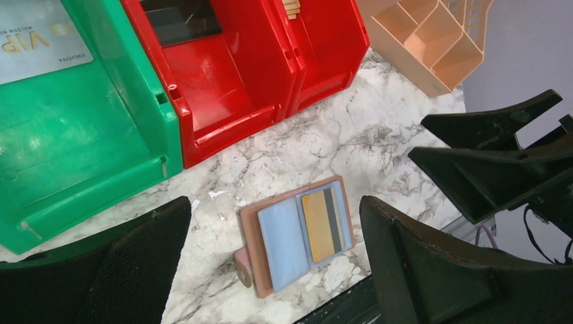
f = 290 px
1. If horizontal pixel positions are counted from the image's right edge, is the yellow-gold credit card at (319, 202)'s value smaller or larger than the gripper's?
smaller
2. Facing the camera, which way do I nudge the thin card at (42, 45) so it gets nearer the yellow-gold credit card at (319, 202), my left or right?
left
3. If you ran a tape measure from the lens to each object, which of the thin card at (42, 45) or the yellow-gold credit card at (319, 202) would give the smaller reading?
the thin card
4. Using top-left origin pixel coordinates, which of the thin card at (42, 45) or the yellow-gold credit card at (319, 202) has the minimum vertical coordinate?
the thin card
